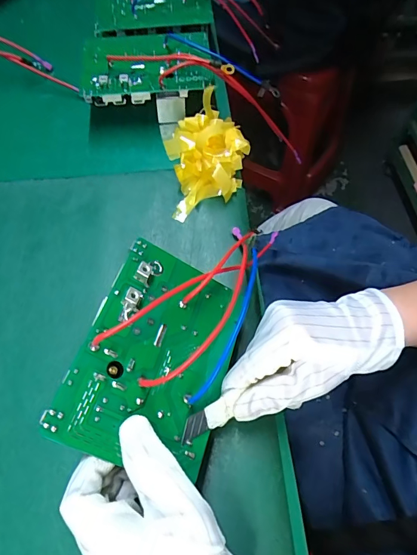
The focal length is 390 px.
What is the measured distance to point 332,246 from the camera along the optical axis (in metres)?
0.569

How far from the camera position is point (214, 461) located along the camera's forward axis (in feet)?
1.031

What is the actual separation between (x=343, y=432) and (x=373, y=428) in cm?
3.9

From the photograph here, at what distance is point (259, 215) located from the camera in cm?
128.7

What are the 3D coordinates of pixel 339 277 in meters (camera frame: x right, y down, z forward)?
(0.164, 0.000, 0.485)

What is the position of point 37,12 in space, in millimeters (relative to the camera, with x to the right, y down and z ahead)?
(-275, -427, 623)

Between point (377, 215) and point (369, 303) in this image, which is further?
point (377, 215)

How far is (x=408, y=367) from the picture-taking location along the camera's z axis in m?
0.402

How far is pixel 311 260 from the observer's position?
0.486 m

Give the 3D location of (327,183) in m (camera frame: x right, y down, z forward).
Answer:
(0.426, -0.336, 1.382)

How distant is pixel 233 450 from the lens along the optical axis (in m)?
0.317

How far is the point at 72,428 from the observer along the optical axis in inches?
9.52

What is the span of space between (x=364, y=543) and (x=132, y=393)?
0.912 ft

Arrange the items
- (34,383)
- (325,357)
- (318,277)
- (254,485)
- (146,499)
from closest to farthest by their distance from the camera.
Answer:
(146,499) < (325,357) < (254,485) < (34,383) < (318,277)

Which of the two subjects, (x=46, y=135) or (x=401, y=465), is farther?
(x=46, y=135)

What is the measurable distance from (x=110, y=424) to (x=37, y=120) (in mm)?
415

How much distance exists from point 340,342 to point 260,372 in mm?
62

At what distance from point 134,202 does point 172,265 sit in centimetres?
15.4

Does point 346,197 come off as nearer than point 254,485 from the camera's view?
No

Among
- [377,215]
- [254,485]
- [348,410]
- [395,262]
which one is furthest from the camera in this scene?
[377,215]

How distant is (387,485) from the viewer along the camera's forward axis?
0.362 metres

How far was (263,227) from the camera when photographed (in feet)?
2.257

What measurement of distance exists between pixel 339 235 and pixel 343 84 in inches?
25.11
